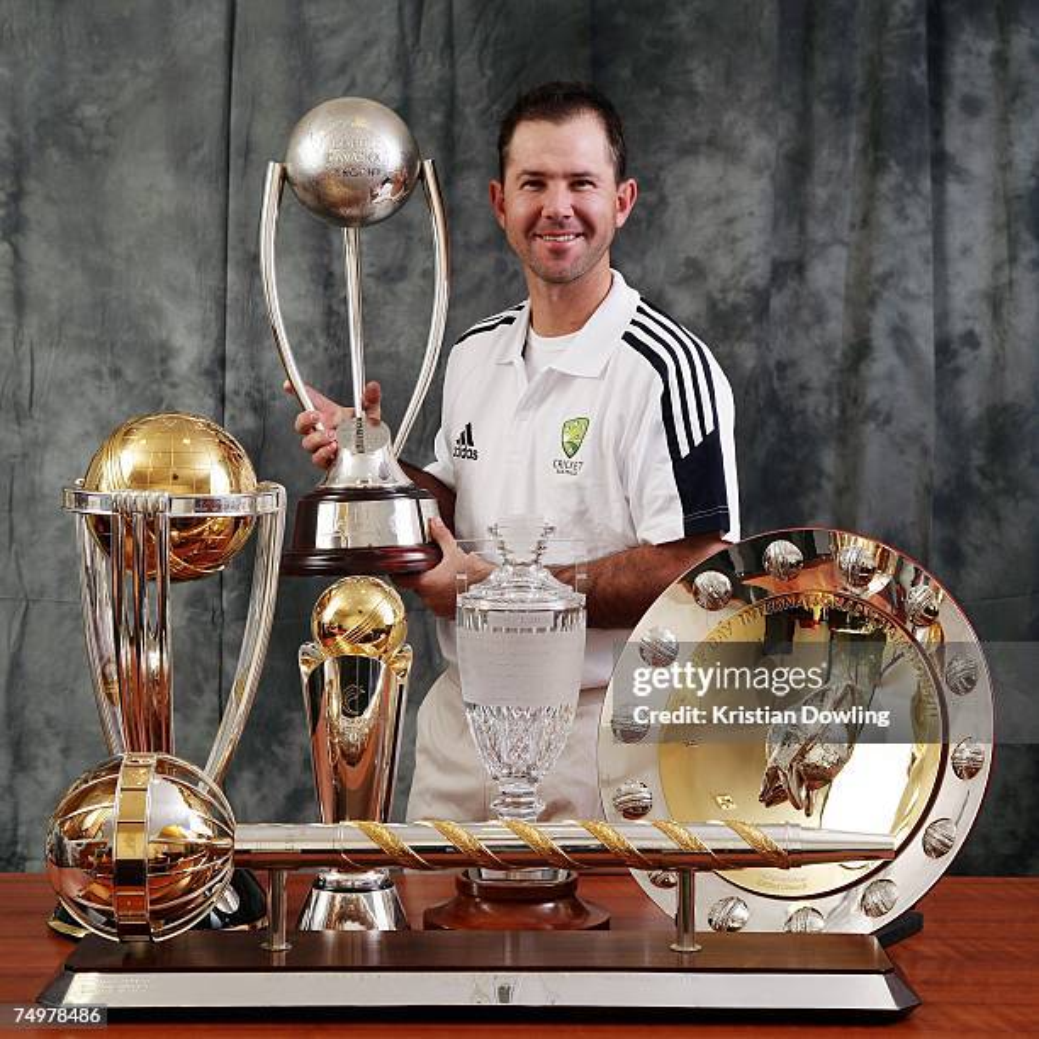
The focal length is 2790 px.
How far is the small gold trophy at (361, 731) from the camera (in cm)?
305.9
